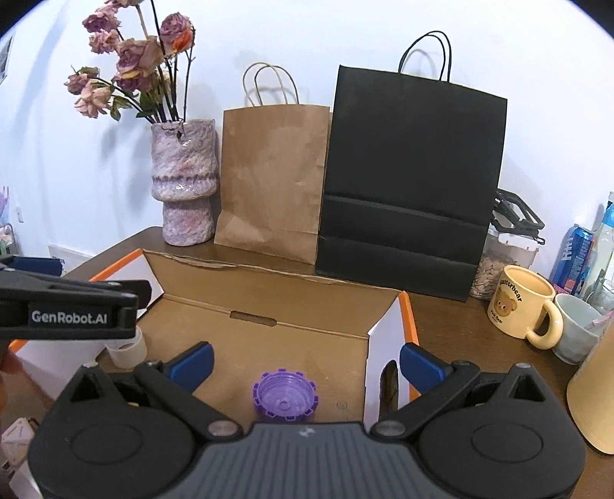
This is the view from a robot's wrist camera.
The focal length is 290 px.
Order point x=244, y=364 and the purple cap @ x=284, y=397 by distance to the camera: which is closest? The purple cap @ x=284, y=397, by the look of it.
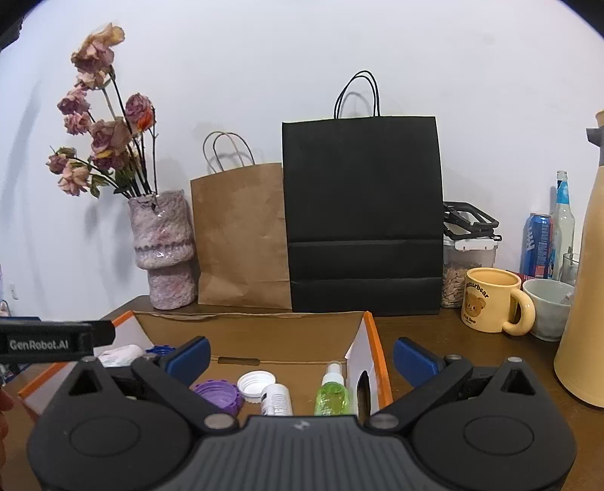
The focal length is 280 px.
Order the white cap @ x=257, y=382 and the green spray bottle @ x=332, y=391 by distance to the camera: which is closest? The green spray bottle, by the look of it.
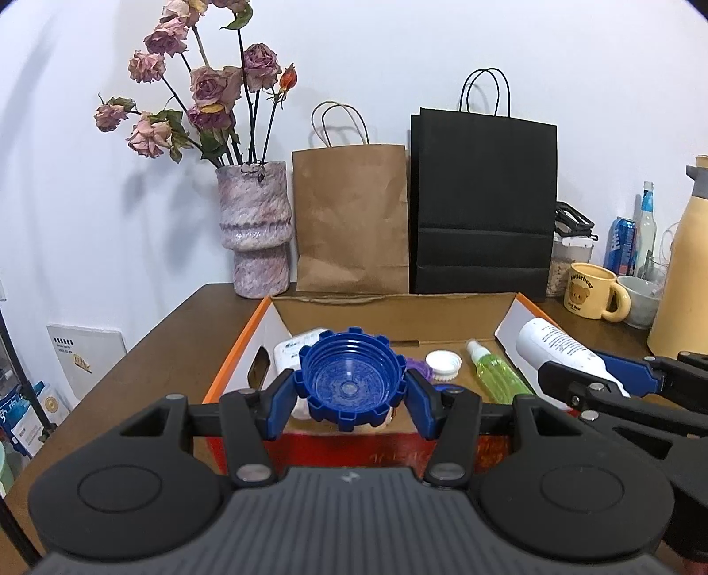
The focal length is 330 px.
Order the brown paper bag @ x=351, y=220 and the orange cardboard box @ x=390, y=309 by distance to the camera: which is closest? The orange cardboard box, by the look of it.
